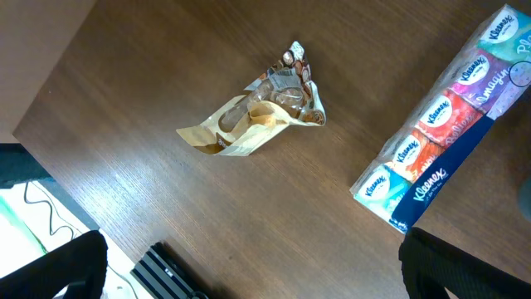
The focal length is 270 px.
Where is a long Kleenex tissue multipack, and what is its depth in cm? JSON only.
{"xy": [482, 83], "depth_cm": 28.8}
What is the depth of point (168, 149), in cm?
43.7
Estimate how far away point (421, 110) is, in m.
0.318
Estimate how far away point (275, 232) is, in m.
0.401
